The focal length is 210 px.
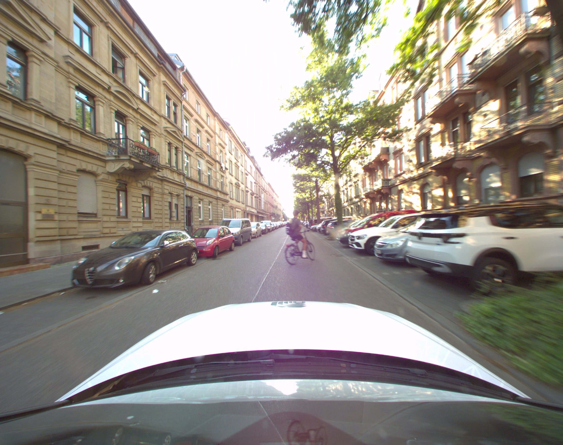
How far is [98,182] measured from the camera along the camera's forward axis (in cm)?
1023

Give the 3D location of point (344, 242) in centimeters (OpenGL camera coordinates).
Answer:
(323, -116, -1156)

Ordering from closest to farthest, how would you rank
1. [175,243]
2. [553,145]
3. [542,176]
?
[175,243] → [553,145] → [542,176]

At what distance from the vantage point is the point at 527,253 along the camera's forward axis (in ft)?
12.7

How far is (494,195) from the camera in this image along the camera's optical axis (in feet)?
37.3

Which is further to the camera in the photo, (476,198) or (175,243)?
(476,198)

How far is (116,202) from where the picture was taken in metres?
11.2

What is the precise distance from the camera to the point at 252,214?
1855 inches

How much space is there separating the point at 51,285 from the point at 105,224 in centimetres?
594

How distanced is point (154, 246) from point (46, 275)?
12.2 feet

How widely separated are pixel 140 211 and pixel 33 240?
216 inches

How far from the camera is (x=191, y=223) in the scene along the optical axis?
64.3 feet

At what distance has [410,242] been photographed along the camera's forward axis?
5175 mm

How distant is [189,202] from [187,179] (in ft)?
7.27

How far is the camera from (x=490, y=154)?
10.4 metres

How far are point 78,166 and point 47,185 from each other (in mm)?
1722

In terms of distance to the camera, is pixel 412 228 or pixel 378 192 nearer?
pixel 412 228

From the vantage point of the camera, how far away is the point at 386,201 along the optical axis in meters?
24.4

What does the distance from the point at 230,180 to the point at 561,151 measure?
29774 mm

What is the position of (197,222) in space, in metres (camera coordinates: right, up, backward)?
(-8.40, -0.14, -20.23)

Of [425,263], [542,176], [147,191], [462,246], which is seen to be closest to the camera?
[462,246]

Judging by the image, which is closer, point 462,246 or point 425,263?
point 462,246

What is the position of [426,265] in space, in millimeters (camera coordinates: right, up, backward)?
(2991, -917, -4466)
